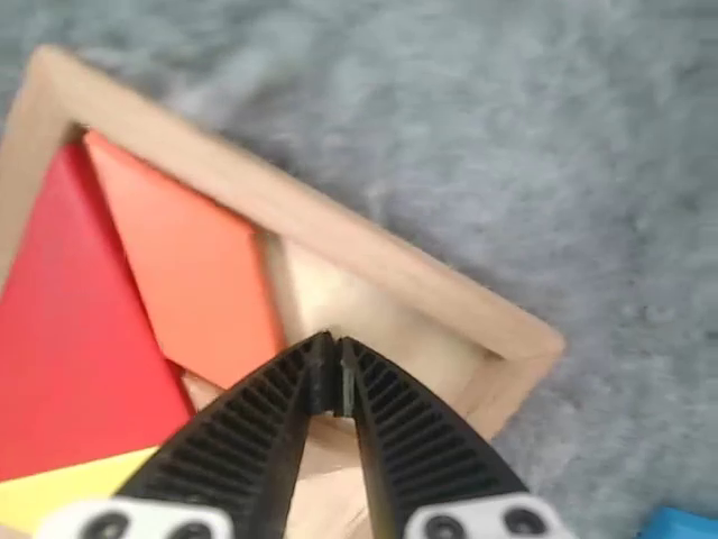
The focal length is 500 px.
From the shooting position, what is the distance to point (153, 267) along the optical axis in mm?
115

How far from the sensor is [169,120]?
0.336 ft

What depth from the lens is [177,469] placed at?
0.270ft

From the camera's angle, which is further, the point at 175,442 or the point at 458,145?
the point at 458,145

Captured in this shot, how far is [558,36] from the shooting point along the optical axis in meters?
0.10

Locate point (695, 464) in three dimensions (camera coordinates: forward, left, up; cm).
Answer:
(14.3, -9.2, -5.5)

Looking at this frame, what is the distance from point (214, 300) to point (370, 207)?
4.2 cm

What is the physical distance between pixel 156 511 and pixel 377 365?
5.3 centimetres

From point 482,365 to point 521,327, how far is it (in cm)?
1.7

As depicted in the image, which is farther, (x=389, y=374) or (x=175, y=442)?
(x=389, y=374)

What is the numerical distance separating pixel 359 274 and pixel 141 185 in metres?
0.05

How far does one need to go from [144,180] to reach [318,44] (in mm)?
46

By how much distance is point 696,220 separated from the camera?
0.12m

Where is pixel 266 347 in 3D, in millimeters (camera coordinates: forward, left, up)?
(122, 25, -19)

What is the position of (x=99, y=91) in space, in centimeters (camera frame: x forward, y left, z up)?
(10.1, 5.4, 3.5)

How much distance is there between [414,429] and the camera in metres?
0.10

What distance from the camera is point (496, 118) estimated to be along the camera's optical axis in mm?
109

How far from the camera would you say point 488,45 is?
10.5 centimetres

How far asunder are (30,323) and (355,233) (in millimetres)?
80

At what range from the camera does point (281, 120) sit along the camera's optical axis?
0.353 ft

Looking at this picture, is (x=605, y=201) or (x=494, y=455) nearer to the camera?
(x=494, y=455)
